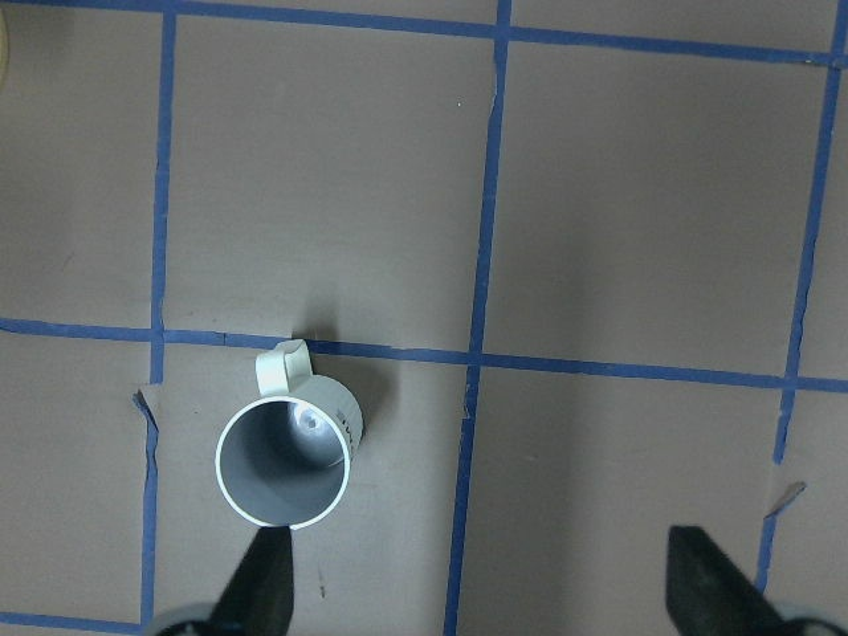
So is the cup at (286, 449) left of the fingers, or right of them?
left
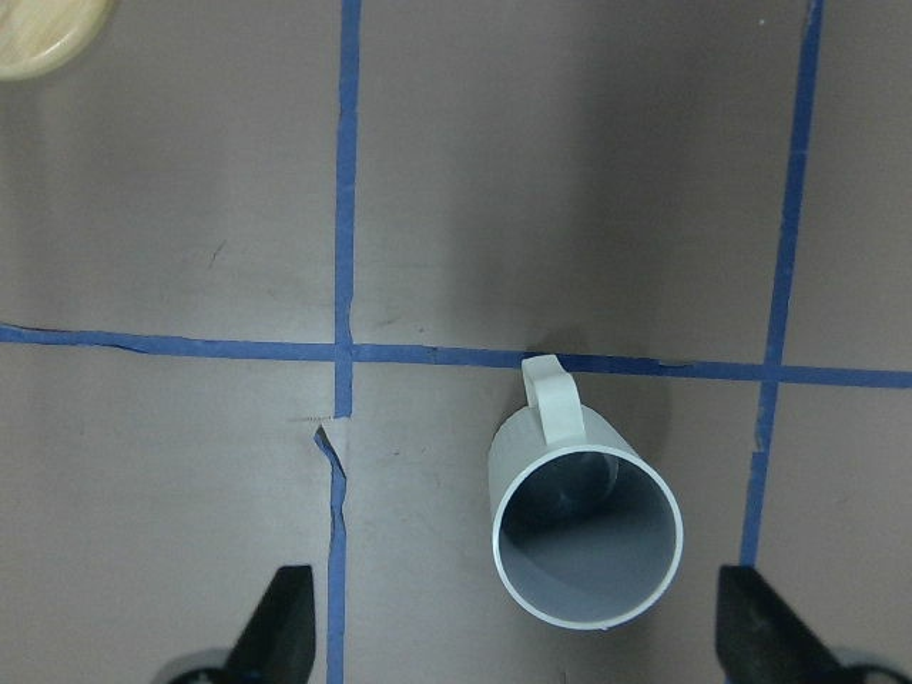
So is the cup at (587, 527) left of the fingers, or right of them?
right
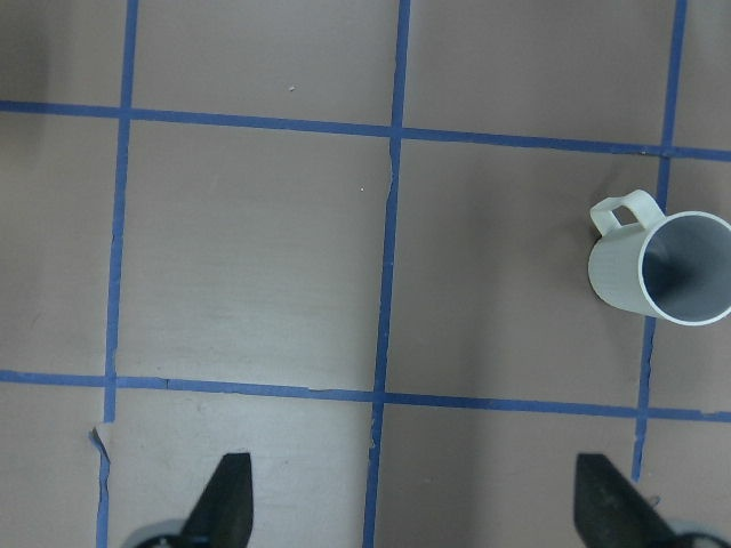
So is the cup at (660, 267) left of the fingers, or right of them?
right
